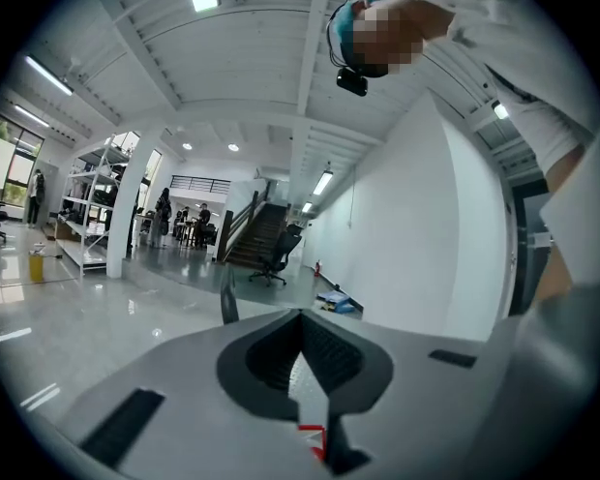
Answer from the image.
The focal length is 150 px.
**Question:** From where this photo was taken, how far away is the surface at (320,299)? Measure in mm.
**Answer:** It's about 1818 millimetres away.

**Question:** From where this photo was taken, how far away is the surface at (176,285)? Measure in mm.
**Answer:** It's about 1434 millimetres away.

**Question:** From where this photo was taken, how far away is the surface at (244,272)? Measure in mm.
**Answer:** It's about 2768 millimetres away.

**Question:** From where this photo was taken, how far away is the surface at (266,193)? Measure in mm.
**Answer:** It's about 5287 millimetres away.

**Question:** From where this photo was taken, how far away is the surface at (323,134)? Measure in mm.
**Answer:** It's about 2009 millimetres away.

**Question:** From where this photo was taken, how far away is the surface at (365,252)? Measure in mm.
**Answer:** It's about 1936 millimetres away.

